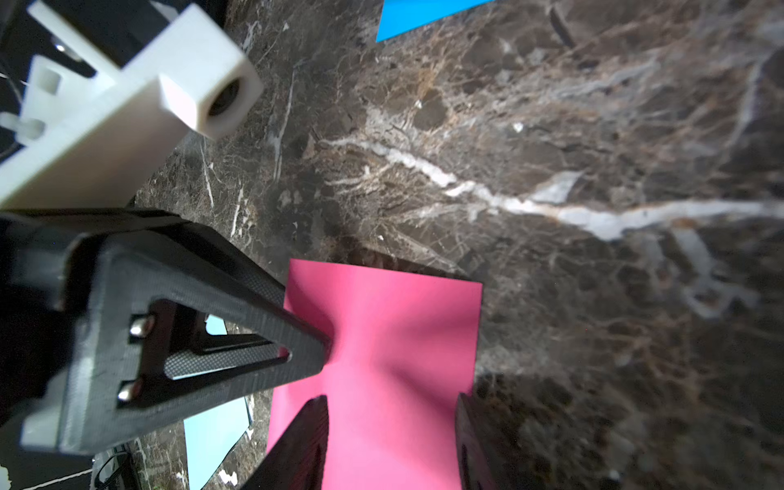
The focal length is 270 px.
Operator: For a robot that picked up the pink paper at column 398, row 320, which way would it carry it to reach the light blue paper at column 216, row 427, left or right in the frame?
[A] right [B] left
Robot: [B] left
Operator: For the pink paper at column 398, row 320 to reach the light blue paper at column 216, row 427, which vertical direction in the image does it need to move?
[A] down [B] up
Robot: [A] down
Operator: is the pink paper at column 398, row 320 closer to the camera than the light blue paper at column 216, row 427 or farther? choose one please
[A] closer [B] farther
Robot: [A] closer
